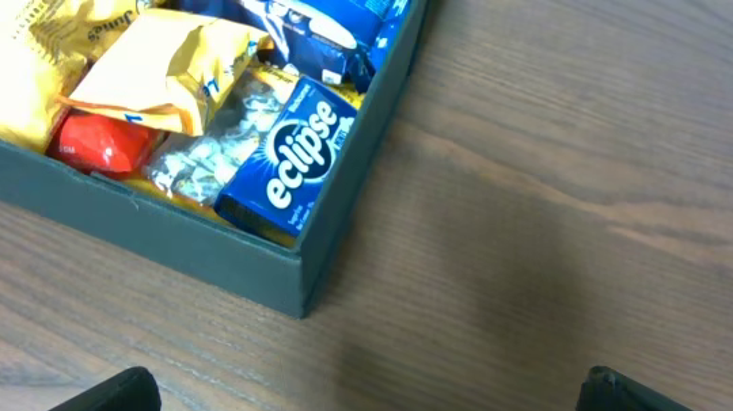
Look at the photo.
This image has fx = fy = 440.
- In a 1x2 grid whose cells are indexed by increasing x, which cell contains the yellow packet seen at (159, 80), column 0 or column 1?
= column 0
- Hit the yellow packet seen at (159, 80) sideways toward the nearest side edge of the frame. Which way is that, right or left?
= left
